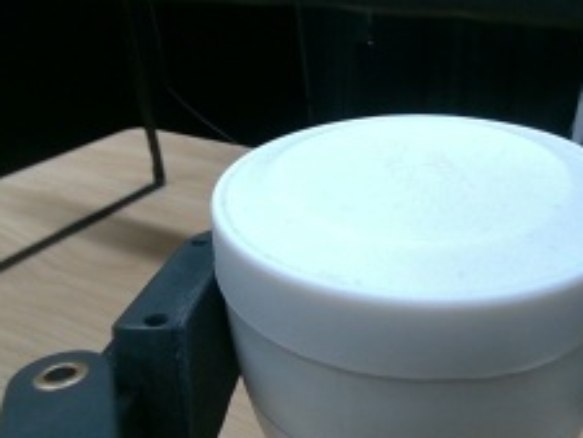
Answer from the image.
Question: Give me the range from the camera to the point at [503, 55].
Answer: about 197.8 cm

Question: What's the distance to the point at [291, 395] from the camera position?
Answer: about 7.0 cm

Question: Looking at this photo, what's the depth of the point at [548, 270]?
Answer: about 5.7 cm

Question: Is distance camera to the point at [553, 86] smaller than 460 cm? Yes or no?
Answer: yes

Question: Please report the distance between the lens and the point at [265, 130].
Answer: about 159.2 cm

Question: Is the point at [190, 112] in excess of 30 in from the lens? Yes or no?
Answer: yes

